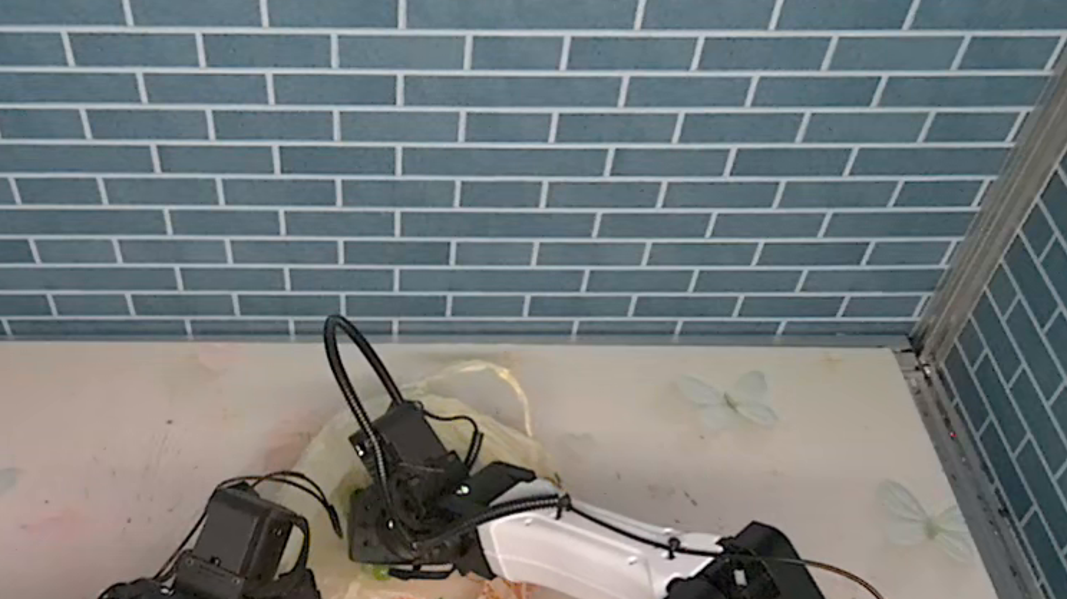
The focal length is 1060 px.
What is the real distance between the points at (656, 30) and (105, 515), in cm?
71.3
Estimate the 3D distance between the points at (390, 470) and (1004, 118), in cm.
74.2
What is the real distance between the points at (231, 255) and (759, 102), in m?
0.572
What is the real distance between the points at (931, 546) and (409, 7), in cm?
73.6
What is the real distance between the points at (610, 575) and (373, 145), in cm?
58.2
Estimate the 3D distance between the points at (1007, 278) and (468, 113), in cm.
62.0
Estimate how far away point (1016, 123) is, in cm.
105.8
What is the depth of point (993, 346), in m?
1.169
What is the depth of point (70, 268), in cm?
119.2
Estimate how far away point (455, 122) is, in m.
1.044
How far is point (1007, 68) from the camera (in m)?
1.004
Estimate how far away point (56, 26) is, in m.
0.966
